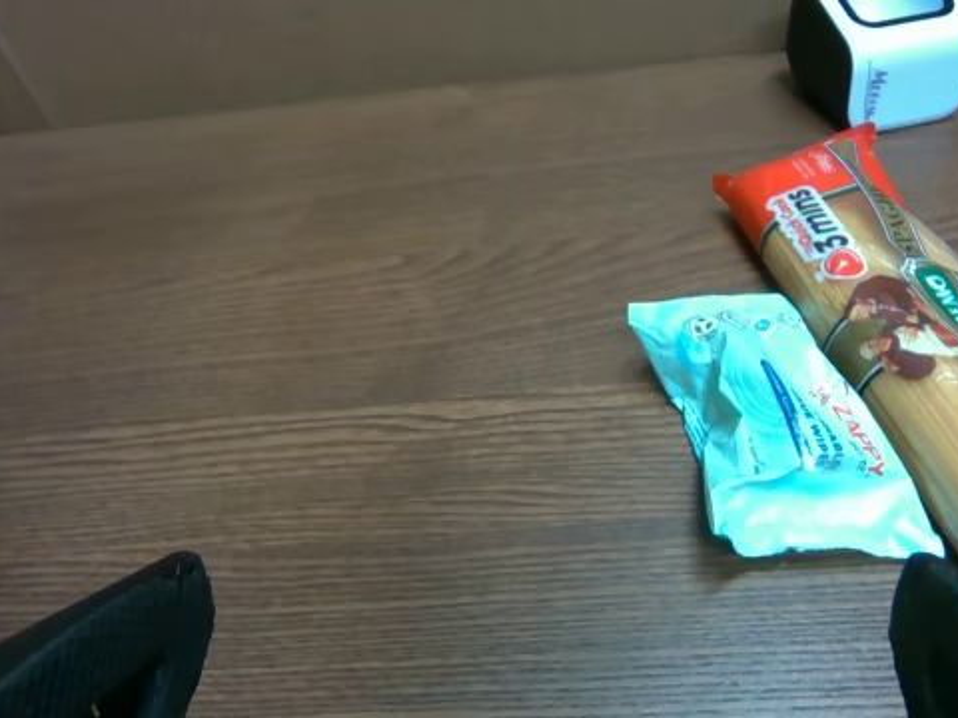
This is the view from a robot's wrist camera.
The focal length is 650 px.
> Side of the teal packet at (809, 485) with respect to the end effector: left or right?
Right for the teal packet.
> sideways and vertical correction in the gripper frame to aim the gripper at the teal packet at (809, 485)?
Go 10 centimeters right and 7 centimeters down.
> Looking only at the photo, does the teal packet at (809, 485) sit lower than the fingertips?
No.
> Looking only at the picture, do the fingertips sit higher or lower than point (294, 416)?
In the picture, the fingertips appear lower than point (294, 416).
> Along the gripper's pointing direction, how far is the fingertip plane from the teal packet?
Close to 12 centimeters.
